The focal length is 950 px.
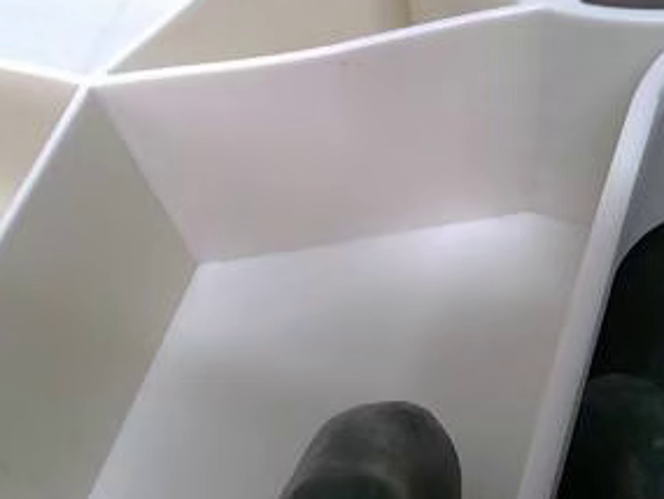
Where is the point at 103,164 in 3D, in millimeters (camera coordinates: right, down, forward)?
(-30, -11, 131)

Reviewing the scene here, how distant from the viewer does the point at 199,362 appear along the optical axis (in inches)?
5.54

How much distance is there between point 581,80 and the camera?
0.109m

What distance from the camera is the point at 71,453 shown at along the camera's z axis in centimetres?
13.0

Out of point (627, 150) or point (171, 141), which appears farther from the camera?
point (171, 141)

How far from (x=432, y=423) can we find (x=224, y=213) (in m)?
0.060

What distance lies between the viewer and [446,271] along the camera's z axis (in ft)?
0.450

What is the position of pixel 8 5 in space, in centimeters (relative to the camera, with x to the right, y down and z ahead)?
(-6.1, -4.6, 19.3)

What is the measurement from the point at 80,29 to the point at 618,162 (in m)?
0.121

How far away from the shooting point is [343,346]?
0.443 ft

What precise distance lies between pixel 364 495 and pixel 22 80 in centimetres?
8.5

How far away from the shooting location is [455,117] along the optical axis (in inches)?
4.75

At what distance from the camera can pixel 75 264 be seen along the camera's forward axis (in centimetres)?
12.9

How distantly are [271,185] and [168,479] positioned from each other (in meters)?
0.043

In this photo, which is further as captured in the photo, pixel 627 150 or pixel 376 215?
pixel 376 215

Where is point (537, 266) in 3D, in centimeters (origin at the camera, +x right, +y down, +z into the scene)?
(2.9, 0.2, 13.2)

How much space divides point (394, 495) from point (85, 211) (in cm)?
7.3

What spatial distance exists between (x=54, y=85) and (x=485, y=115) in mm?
56

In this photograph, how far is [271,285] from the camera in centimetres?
14.5

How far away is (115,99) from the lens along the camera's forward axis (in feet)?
0.416
